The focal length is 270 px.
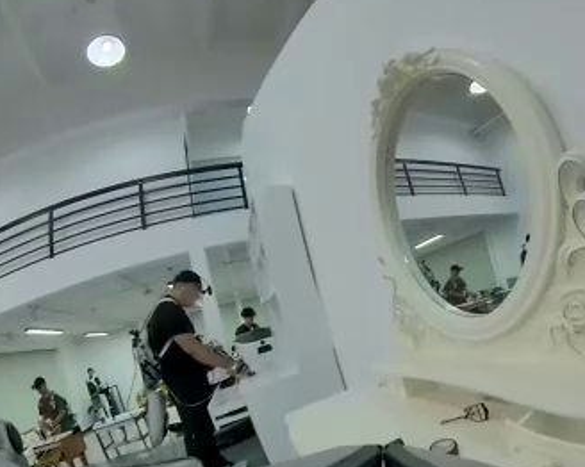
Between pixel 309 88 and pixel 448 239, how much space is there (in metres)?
1.12

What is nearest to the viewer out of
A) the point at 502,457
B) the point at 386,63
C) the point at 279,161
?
the point at 502,457

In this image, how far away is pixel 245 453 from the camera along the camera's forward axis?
1955 mm

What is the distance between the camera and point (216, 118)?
5201mm

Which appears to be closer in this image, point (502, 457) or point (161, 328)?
point (502, 457)

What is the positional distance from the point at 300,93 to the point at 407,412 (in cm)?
156.8

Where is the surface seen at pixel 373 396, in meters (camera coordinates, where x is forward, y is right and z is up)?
(0.665, 0.216, -0.473)

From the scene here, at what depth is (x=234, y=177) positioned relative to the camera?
4.54 meters

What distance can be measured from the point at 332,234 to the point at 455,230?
2.475 feet

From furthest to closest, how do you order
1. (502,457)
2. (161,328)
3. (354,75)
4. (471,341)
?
(161,328), (354,75), (471,341), (502,457)

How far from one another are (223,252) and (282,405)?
3094 millimetres

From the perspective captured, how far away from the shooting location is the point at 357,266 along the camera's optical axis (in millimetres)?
1065

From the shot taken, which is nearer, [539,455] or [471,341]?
[539,455]

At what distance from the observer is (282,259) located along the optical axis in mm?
1667

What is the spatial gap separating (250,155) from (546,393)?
3613mm

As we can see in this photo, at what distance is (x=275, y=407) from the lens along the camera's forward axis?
1.36m

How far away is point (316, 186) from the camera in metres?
1.41

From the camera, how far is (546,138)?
29.4 cm

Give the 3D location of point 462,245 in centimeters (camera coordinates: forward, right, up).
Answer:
(53.5, 37.8, -0.9)

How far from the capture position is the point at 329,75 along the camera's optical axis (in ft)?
3.73

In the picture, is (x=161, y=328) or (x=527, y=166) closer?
(x=527, y=166)

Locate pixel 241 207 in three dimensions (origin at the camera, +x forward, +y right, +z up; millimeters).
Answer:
(4372, -766, 395)

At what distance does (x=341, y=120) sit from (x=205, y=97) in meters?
4.42
